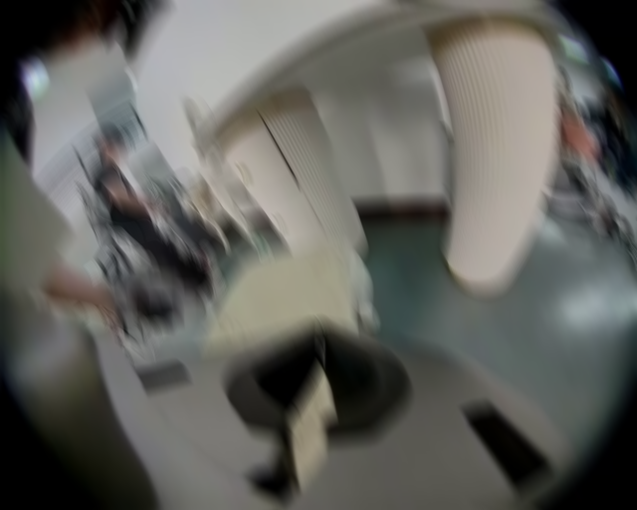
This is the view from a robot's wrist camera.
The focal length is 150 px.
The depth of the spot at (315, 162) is 0.484 metres.
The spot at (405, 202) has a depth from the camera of 0.903 metres.
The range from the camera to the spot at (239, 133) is 0.388 metres.
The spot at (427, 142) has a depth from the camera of 0.565 metres.
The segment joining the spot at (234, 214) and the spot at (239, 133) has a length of 0.938 metres.
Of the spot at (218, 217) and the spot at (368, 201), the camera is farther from the spot at (218, 217).
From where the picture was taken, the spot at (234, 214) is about 1.193 metres away.
